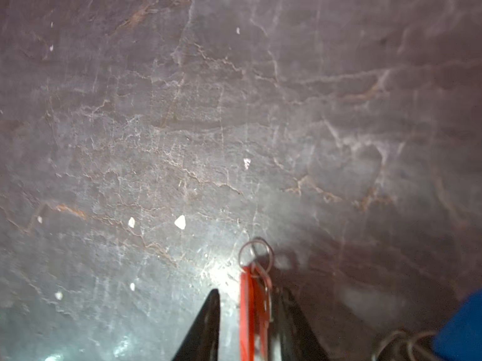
Are the gripper and the red-headed key at (250, 318) aligned to within 3 centimetres?
Answer: Yep
What's the range from the camera to the red-headed key at (250, 318) (cm)? Reply in plain English.
Answer: The red-headed key at (250, 318) appears at a camera distance of 10.0 centimetres.
